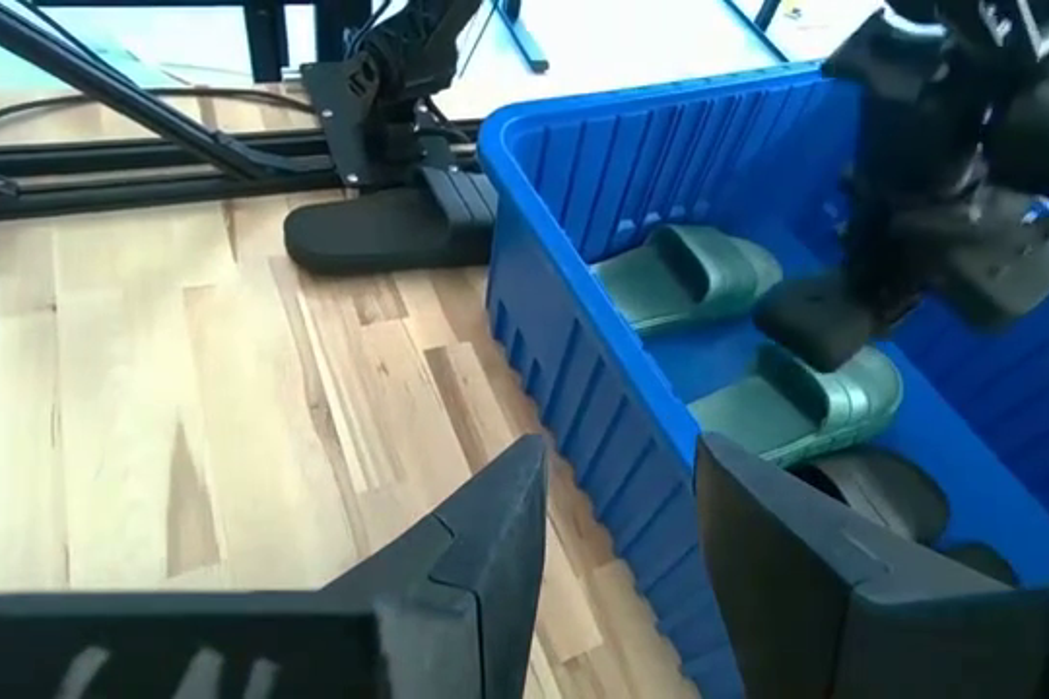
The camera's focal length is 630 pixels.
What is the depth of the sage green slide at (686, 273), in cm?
61.1
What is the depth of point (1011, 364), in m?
0.570
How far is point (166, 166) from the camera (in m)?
0.604
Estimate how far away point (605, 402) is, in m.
0.416
